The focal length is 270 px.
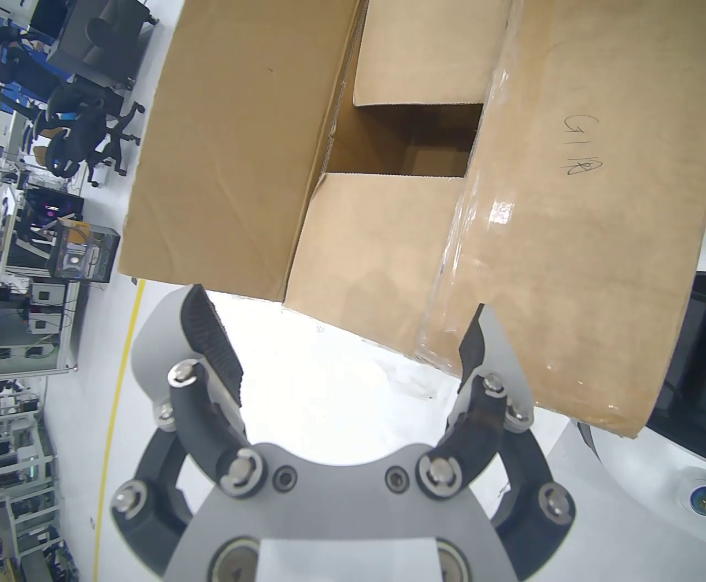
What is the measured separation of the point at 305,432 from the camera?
0.410 m

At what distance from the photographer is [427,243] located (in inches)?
6.62

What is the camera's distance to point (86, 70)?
2075 millimetres

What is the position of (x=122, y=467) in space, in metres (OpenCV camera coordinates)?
(-1.792, 1.409, 1.993)

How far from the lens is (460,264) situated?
15.7 centimetres

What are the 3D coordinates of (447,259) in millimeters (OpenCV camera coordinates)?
(64, -21, 161)

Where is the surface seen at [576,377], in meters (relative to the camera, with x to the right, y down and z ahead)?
(0.117, 0.042, 0.126)

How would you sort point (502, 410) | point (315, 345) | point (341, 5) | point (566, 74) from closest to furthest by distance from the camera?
1. point (502, 410)
2. point (566, 74)
3. point (341, 5)
4. point (315, 345)

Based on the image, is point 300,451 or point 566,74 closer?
point 566,74

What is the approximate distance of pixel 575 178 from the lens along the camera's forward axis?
13.1 centimetres

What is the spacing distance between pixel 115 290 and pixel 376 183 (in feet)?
9.571

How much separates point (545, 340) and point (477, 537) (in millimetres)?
120

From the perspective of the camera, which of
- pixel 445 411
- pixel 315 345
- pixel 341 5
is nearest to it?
pixel 341 5

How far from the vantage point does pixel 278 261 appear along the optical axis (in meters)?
0.244

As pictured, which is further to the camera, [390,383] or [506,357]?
[390,383]

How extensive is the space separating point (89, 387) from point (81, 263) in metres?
1.237

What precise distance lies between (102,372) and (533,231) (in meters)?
3.251

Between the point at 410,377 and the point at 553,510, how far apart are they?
28.1 cm

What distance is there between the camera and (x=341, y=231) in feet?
0.672

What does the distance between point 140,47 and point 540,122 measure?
3823 mm

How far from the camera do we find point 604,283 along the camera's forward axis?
0.122m

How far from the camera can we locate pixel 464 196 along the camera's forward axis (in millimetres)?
159

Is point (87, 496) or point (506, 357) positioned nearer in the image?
point (506, 357)
